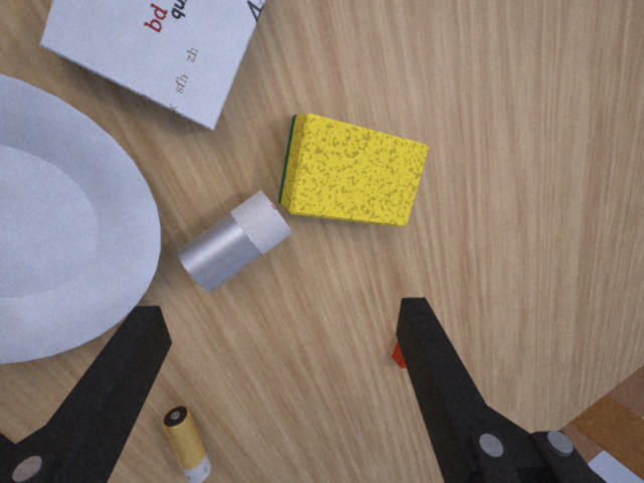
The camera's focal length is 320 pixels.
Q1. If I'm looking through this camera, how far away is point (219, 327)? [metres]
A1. 0.230m

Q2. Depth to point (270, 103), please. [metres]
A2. 0.193m

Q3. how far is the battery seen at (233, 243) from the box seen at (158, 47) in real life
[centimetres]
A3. 10.0cm

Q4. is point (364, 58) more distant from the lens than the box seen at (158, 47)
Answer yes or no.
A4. Yes

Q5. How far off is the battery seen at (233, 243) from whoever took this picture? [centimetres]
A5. 18.0cm

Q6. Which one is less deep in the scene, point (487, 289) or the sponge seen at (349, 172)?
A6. The sponge seen at (349, 172)

